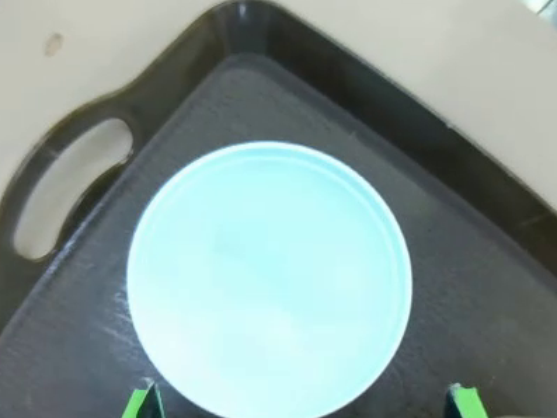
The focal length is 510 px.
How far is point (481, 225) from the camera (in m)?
0.268
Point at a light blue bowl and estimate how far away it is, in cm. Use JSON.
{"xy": [270, 271], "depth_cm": 19.9}
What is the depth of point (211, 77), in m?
0.258
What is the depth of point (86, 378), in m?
0.228
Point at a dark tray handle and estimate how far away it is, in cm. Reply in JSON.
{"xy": [91, 114], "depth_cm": 22.4}
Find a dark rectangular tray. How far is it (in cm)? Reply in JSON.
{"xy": [522, 314], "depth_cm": 26.4}
